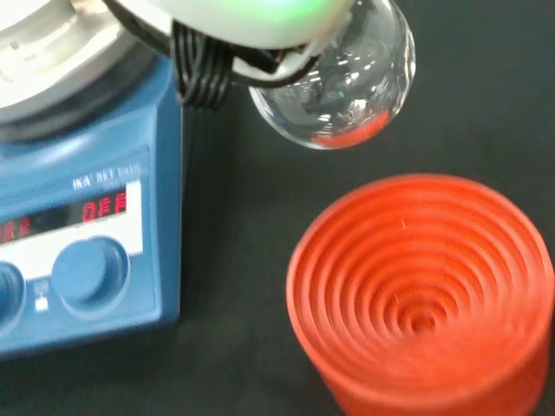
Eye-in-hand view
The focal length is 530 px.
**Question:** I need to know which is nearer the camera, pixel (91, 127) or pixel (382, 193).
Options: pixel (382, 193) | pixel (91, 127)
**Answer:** pixel (382, 193)

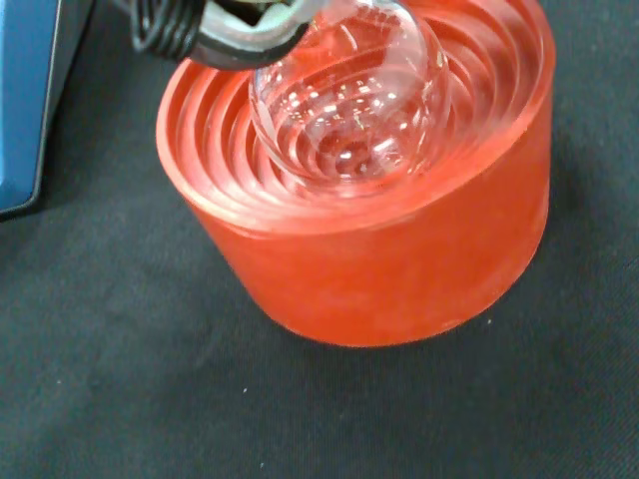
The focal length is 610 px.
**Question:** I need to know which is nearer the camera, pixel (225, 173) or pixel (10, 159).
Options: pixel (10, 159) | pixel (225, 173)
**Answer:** pixel (225, 173)

